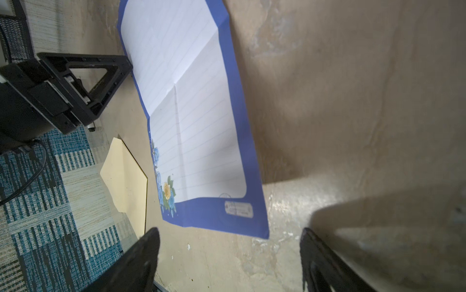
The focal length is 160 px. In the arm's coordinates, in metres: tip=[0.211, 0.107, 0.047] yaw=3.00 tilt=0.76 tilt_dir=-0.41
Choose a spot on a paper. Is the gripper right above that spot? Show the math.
Paper: at (123, 177)
Spot straight below the gripper: (262, 209)
Gap right in the image ≈ -0.359 m
Gap up in the image ≈ -0.097 m (measured in the arm's xy plane; from this camera angle, the point appears above the landing spot)
Image right, in the arm's axes = (cos(yaw), sin(yaw)) = (cos(3.00), sin(3.00)) = (-0.990, 0.141)
Image up, in the arm's axes = (-sin(yaw), cos(yaw)) = (-0.141, -0.990)
Move = gap right × image right + gap up × image up = -0.359 × (-0.990, 0.141) + (-0.097) × (-0.141, -0.990) = (0.369, 0.045) m
New position = tip + move = (0.211, 0.107) + (0.369, 0.045) = (0.580, 0.152) m
Length of the move = √(0.369² + 0.045²) = 0.372 m
Lined up (within 0.02 m)? 0.372 ≥ 0.02, so no
